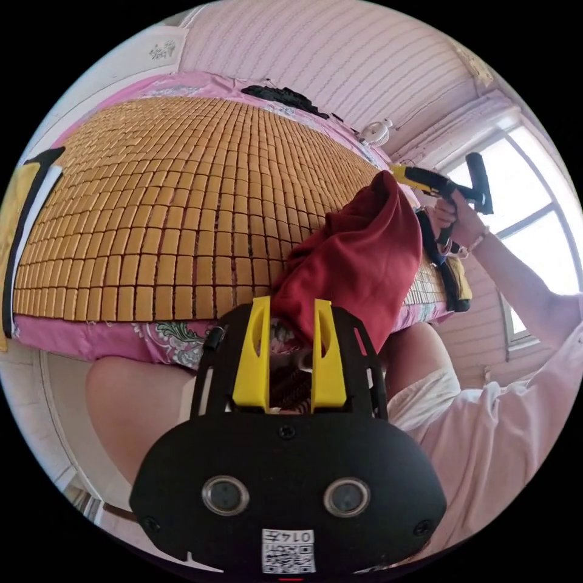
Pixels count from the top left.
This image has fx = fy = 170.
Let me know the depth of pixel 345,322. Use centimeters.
9.9 centimeters
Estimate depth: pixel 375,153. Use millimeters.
1036 millimeters
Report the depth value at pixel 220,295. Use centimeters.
19.9 centimeters
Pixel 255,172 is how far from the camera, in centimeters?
28.8 centimeters
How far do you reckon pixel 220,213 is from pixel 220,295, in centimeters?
13.1 centimeters
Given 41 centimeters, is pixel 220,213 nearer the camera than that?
Yes
